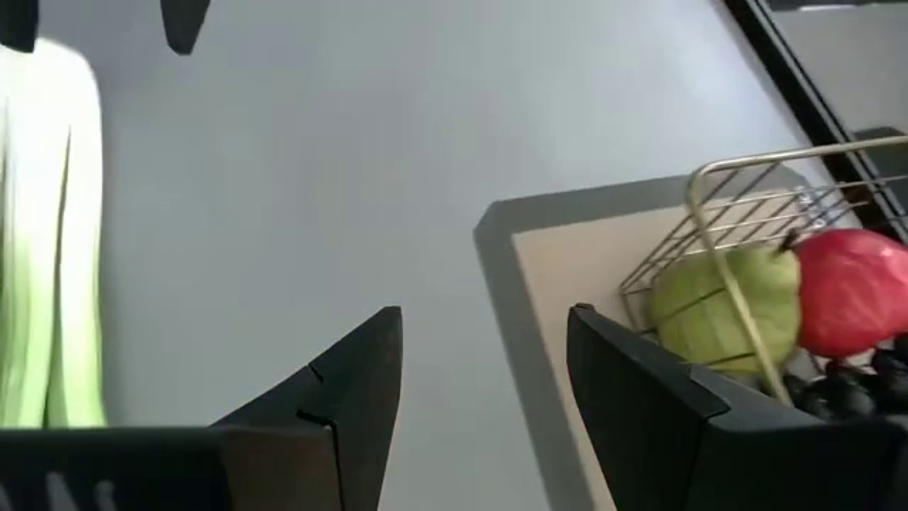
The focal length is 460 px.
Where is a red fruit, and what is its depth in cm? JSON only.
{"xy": [853, 260], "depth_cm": 26.6}
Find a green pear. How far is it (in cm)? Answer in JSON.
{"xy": [698, 325], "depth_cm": 26.4}
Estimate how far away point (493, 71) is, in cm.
37.0
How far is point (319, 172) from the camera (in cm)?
31.2
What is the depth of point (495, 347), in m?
0.287
